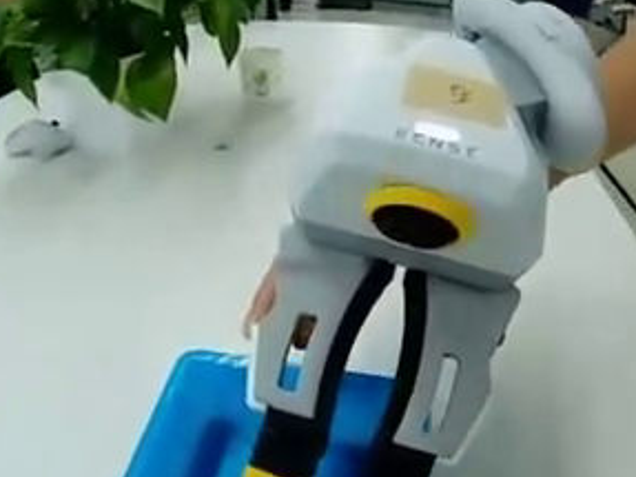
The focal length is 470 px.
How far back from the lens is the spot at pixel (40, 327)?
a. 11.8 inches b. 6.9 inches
a
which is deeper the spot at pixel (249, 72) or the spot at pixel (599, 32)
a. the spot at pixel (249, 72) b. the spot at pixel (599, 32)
b
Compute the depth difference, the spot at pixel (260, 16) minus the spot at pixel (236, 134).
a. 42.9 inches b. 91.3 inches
a
